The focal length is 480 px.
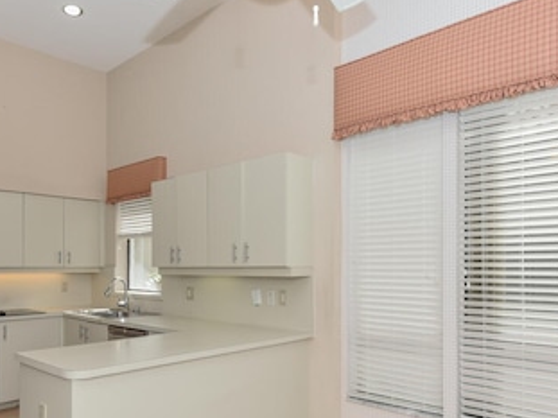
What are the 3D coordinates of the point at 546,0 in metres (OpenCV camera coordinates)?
(1.24, -0.96, 2.49)

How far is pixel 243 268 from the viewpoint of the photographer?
10.7 feet

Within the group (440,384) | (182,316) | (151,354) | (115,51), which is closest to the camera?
(151,354)

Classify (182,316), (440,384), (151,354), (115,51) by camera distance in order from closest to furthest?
1. (151,354)
2. (440,384)
3. (182,316)
4. (115,51)

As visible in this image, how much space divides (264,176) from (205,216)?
609 mm

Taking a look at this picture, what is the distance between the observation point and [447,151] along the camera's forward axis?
279 cm

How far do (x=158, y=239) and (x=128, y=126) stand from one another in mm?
1625

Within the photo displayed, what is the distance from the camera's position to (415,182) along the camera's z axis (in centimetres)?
291

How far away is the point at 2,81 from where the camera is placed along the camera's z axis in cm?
442

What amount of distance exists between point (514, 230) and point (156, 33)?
3.42 meters

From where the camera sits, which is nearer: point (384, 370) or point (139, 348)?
point (139, 348)

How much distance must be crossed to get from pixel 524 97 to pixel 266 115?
1.67 metres

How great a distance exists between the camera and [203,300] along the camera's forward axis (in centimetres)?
387

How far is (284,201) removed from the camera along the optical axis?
10.1 feet

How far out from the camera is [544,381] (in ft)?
7.83

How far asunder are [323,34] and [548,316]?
2151 millimetres

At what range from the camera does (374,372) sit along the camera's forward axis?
2.96 m

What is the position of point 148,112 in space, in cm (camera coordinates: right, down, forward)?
(-130, -93, 466)

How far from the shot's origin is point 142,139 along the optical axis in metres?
4.72

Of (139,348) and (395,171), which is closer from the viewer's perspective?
(139,348)

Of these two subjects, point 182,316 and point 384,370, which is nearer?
point 384,370

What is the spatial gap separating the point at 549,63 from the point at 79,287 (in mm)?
4677

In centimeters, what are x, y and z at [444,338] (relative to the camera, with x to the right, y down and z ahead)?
(91, 73, 269)
